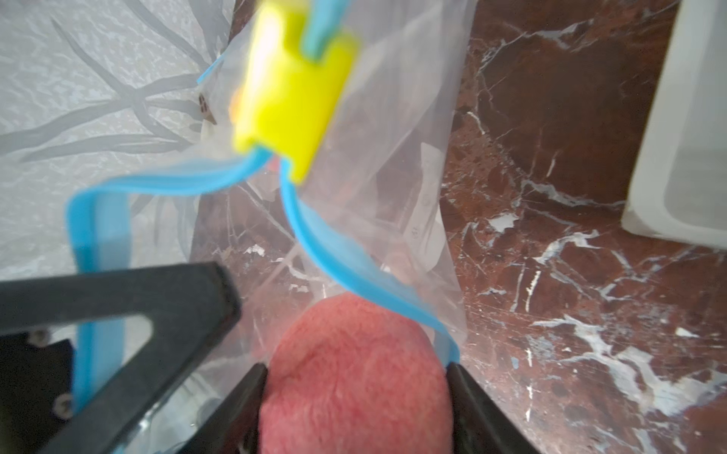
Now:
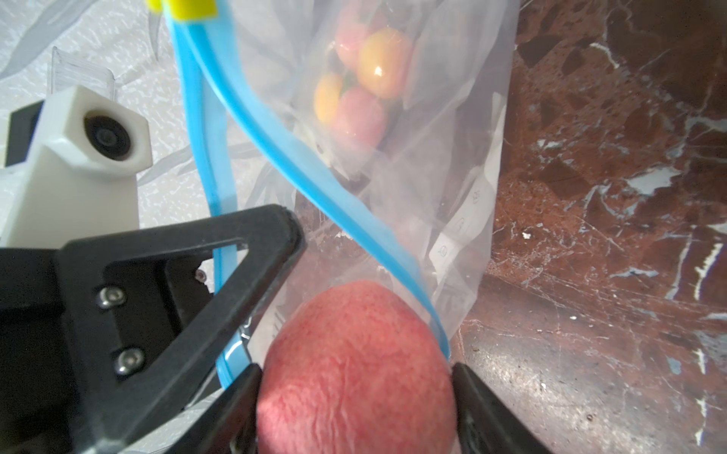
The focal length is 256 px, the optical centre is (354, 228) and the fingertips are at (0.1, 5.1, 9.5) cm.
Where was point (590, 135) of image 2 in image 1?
[466, 182]
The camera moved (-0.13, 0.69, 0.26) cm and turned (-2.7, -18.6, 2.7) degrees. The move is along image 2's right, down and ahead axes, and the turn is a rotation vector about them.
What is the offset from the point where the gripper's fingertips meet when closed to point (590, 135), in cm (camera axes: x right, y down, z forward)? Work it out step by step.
Same point in image 1: (466, 182)
Lens distortion: small, but non-square pixels can throw off triangulation
Estimated depth ~ 18.7 cm
Right of the camera ~ 17.4 cm
Down from the camera ~ -6.4 cm
From the fingertips = (right, down, depth) - fingertips = (17.4, -6.4, 18.7) - (0.1, 5.1, 9.5) = (17.3, -11.5, 9.2) cm
Would the fingertips close on that exact spot? no
